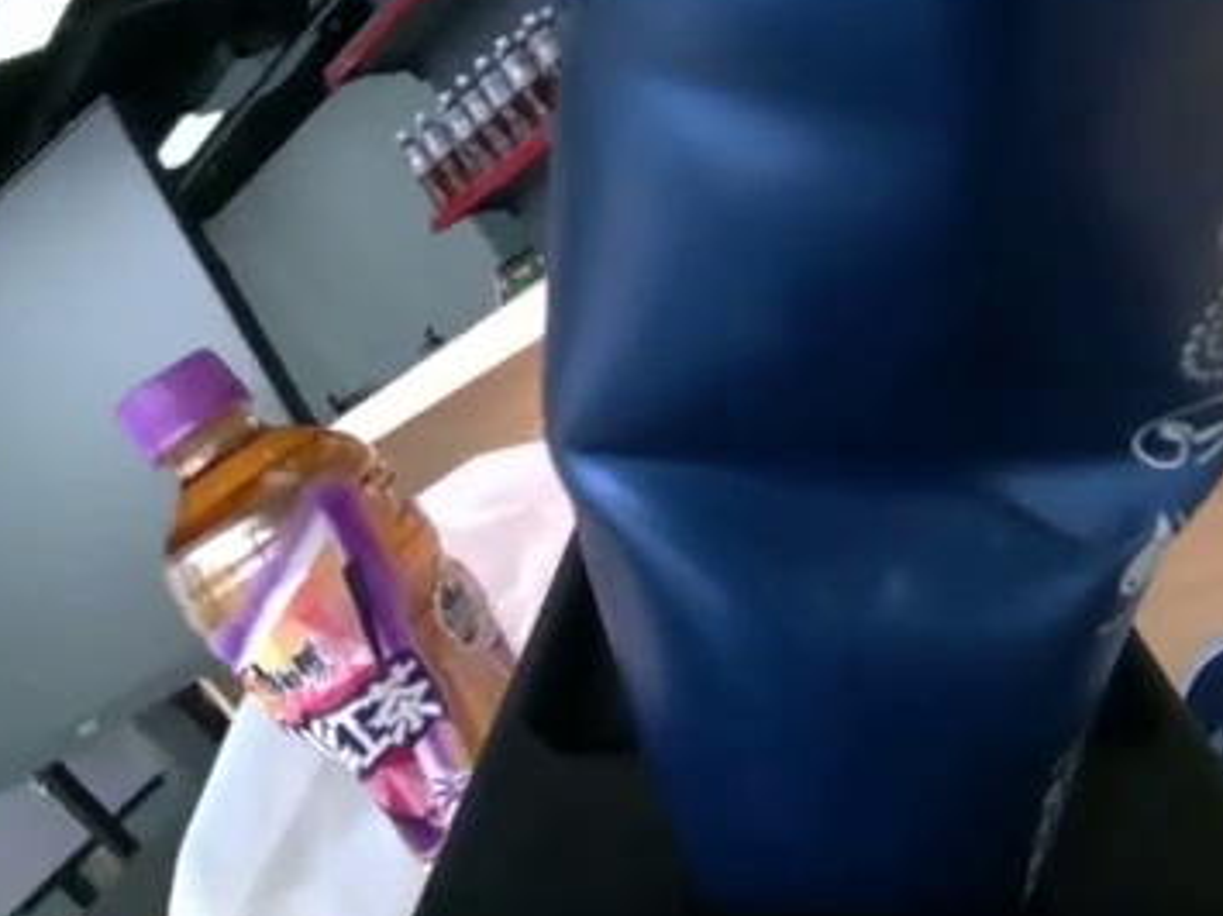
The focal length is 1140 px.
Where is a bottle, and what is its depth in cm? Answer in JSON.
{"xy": [332, 607], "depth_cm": 28.1}
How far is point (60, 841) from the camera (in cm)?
113.4
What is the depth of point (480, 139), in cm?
242.7
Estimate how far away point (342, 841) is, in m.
0.38
